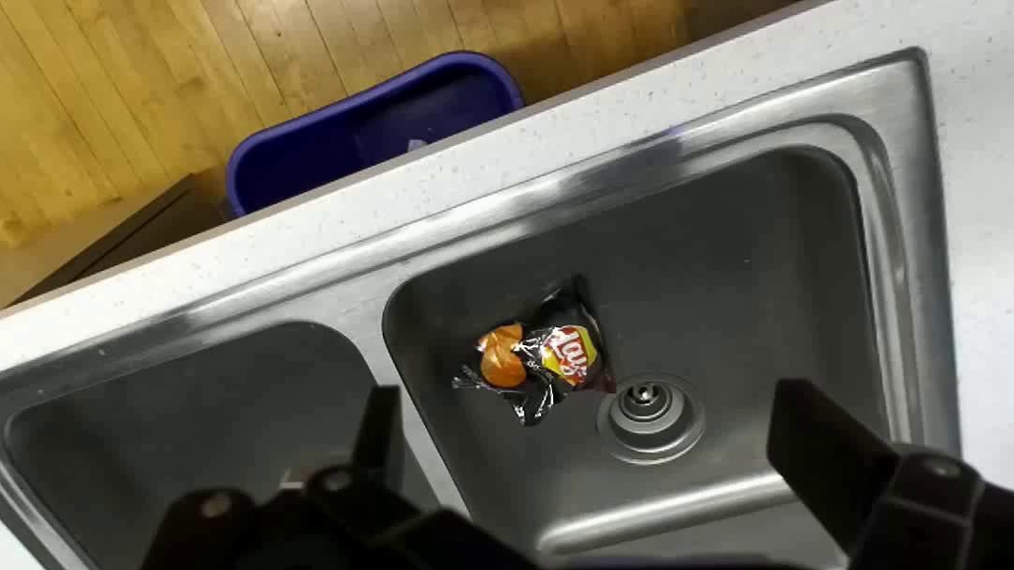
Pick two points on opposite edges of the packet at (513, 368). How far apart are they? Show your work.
True size ~ 13.4 cm
Endpoints: (468, 388), (599, 331)
Size in pixels = sqrt((599 - 468)**2 + (388 - 331)**2) = 143 px
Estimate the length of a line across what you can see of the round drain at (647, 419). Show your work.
True size ~ 11.0 cm
Endpoints: (597, 419), (704, 419)
Size in pixels = 704 - 597 = 107 px
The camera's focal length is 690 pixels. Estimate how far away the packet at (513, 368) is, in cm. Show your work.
Depth = focal length * true size / size in pixels = 690 * 13.4 / 143 = 64.7 cm
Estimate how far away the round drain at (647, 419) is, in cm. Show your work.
Depth = focal length * true size / size in pixels = 690 * 11.0 / 107 = 70.9 cm
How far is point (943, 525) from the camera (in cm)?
9.1
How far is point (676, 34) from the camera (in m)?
1.210
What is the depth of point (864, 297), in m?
0.512
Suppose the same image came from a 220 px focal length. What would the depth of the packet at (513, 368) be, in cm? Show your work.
Depth = focal length * true size / size in pixels = 220 * 13.4 / 143 = 20.6 cm
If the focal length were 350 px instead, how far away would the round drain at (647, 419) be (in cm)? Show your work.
Depth = focal length * true size / size in pixels = 350 * 11.0 / 107 = 36.0 cm
